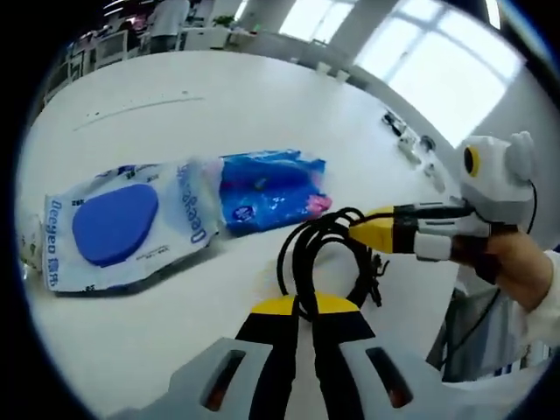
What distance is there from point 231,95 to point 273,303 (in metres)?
0.38

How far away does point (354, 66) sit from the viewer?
1.83 m

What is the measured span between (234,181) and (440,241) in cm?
18.3

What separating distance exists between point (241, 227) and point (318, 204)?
95 millimetres

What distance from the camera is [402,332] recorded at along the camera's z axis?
0.580ft

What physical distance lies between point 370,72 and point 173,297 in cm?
271.4

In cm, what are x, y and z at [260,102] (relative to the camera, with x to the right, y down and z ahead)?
(-7.8, -23.5, 33.0)

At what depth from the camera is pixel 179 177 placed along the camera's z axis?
156 mm

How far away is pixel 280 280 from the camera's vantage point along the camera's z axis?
150 millimetres

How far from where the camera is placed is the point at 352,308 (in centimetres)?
8.4

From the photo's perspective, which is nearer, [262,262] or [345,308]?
[345,308]

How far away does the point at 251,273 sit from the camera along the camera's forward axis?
15.3 centimetres

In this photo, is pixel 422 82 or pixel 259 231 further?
pixel 422 82

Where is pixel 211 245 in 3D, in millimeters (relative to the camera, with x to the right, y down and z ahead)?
(-77, 26, 150)

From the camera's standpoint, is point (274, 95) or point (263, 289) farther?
point (274, 95)

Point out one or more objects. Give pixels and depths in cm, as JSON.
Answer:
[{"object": "white table", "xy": [262, 113], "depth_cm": 30.7}]

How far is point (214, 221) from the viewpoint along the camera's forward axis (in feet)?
0.45

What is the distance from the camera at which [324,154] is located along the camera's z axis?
30.7 cm
